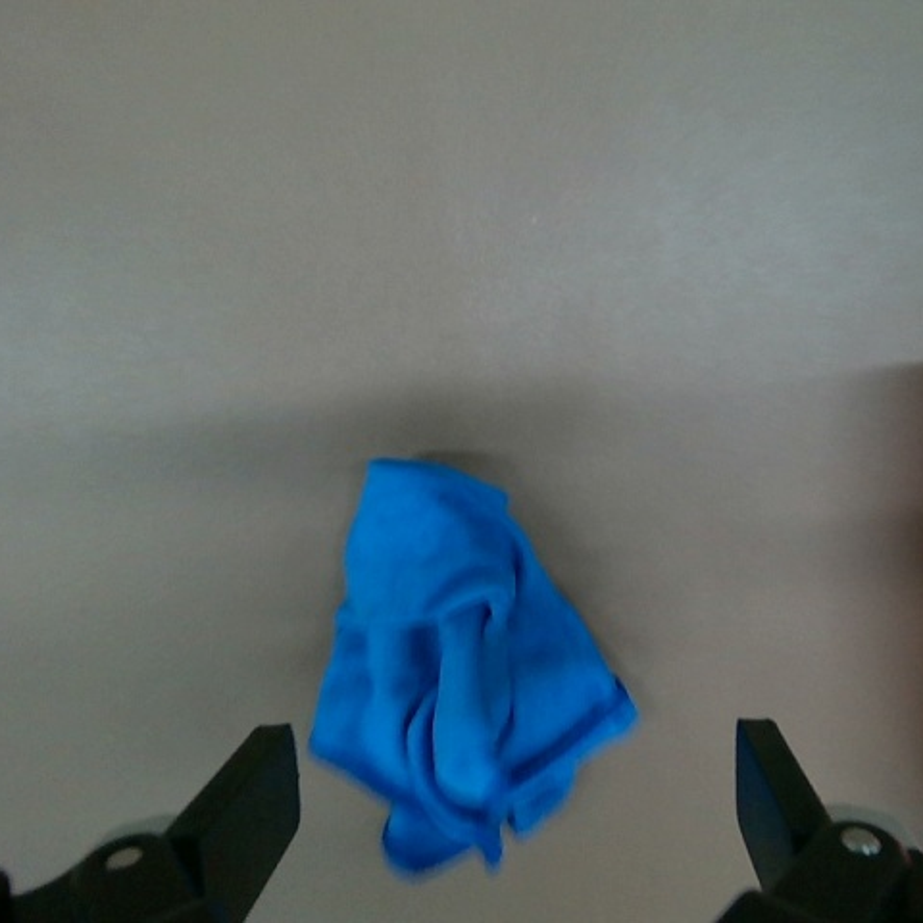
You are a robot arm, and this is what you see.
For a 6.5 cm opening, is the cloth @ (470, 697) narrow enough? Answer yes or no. no
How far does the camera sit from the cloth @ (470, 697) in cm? Depth: 24.5 cm.
